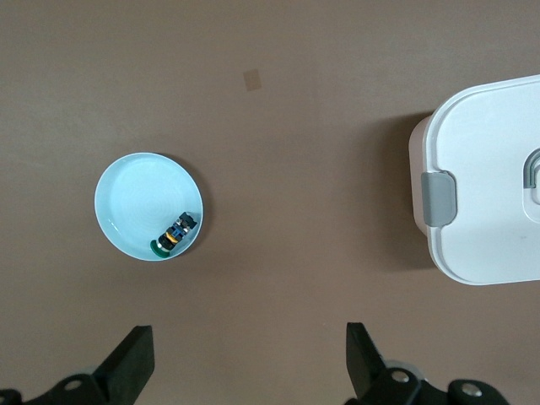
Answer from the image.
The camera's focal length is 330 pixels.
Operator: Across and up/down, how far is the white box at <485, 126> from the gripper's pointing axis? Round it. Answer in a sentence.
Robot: The sideways and vertical offset from the gripper's axis to the white box at <485, 126> is 0.25 m to the right and 0.13 m up.
